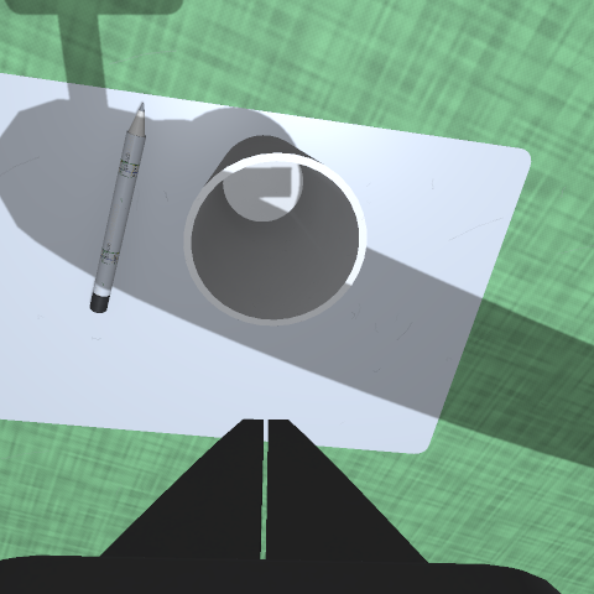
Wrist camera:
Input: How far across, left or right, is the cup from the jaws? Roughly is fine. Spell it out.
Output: Two millimetres right
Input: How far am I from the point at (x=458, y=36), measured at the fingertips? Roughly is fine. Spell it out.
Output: Two hundred forty-six millimetres
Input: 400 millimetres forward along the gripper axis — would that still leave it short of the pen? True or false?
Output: False
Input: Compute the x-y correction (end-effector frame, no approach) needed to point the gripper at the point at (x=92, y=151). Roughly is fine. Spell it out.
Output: Ninety-seven millimetres left and twenty-five millimetres up
